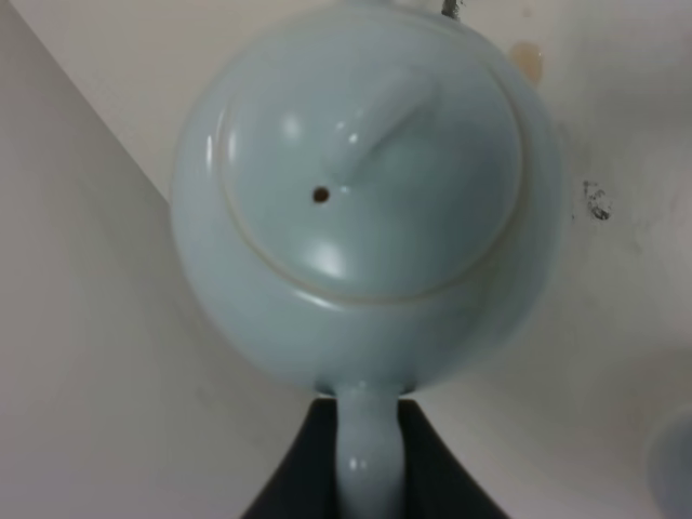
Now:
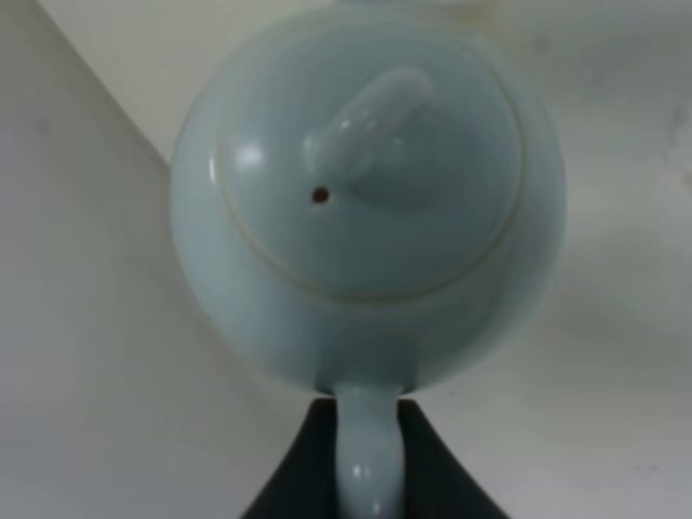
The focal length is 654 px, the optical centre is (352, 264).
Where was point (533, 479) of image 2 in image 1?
out of view
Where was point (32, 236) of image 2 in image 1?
out of view
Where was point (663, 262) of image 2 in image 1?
out of view
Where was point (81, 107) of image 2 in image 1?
hidden
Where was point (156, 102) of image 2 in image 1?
hidden
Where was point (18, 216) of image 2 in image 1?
out of view
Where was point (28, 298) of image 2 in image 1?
out of view
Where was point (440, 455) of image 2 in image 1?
on the gripper
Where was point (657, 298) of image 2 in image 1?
out of view
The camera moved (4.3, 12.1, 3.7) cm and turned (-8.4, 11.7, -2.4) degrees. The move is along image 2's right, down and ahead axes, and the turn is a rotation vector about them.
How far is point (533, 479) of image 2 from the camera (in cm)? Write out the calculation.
Match in image 1: out of view, so can't triangulate
Estimated depth ≈ 27.7 cm
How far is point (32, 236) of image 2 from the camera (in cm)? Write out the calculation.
Match in image 1: out of view, so can't triangulate
Estimated depth ≈ 32.6 cm
